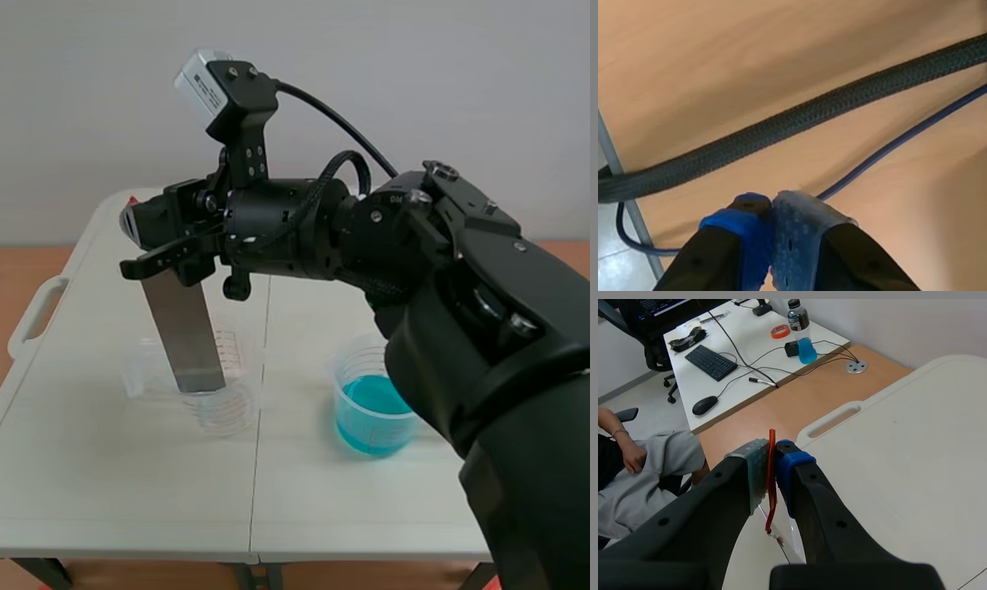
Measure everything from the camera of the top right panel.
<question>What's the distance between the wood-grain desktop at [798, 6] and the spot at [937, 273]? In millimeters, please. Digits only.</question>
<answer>207</answer>
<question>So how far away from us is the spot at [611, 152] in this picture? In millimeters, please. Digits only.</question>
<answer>281</answer>
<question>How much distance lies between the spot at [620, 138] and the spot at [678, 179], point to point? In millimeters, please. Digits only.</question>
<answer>48</answer>
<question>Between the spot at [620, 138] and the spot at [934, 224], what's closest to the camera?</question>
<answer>spot at [620, 138]</answer>
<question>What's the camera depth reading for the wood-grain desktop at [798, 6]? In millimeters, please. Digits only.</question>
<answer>279</answer>
